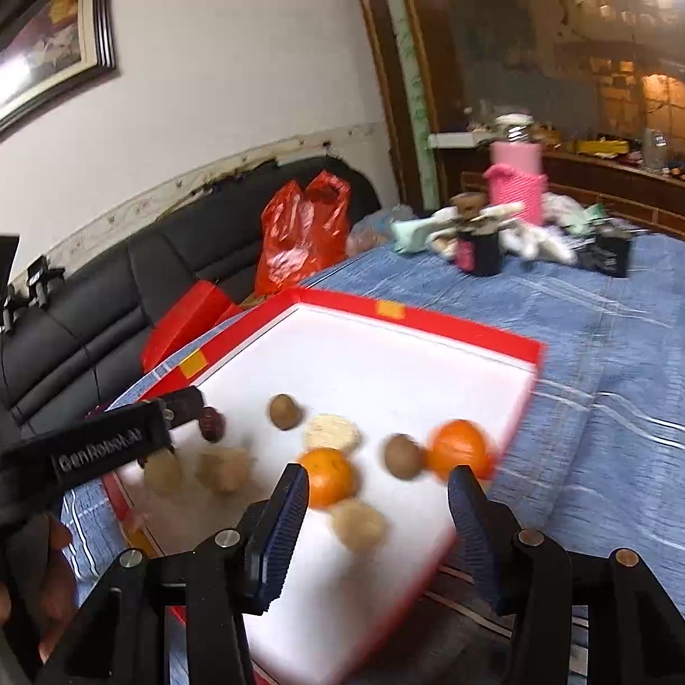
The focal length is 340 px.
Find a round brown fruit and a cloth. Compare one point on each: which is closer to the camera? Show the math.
Round brown fruit: pixel (402, 457), depth ≈ 17.6 cm
Cloth: pixel (644, 379), depth ≈ 20.3 cm
Compare the depths: 17.6 < 20.3
Closer to the camera: round brown fruit
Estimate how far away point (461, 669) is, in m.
0.10
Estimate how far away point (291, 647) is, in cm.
12.2
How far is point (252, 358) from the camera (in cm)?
30.3
